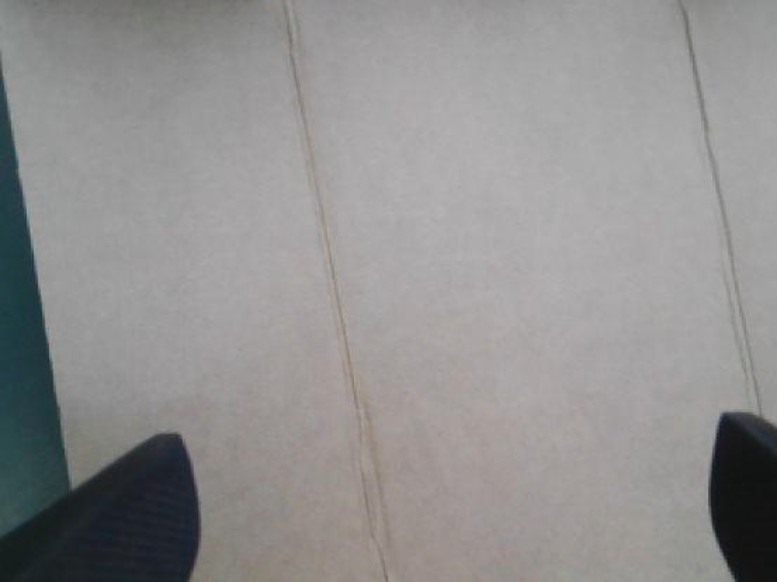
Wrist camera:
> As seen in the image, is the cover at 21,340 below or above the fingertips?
Above
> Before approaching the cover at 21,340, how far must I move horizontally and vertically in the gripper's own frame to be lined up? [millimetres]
Left by 155 mm, down by 36 mm
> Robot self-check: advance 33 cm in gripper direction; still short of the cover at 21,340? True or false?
False
